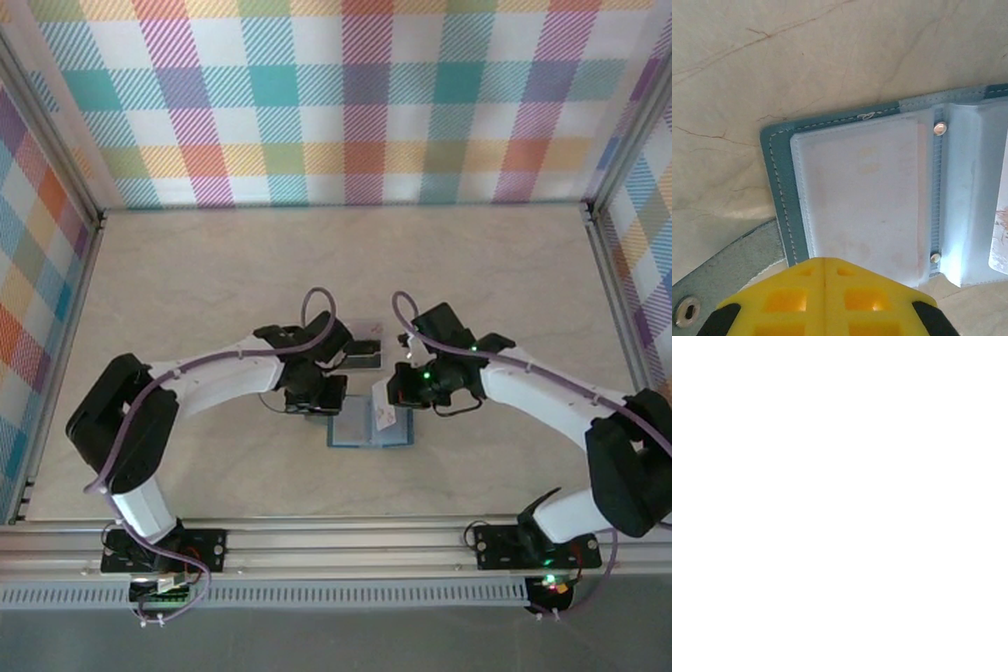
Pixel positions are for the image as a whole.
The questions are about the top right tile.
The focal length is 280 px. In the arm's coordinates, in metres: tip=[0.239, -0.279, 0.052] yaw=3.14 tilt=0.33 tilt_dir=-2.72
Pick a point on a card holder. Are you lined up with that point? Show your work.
Card holder: pixel (781, 175)
Where the gripper would land: (806, 233)
Offset right in the image ≈ -0.009 m
Offset up in the image ≈ 0.027 m
Image right, in the arm's axes = (cos(yaw), sin(yaw)) = (cos(3.14), sin(3.14)) = (-1.000, 0.002)
Image up, in the arm's axes = (-sin(yaw), cos(yaw)) = (-0.002, -1.000)
Move = offset right × image right + offset up × image up = -0.009 × (-1.000, 0.002) + 0.027 × (-0.002, -1.000) = (0.009, -0.027) m
Goal = tip + move = (0.239, -0.279) + (0.009, -0.027) = (0.248, -0.306) m
Distance to move = √(0.009² + (-0.027)²) = 0.028 m
Lined up (within 0.02 m)? 0.028 ≥ 0.02, so no
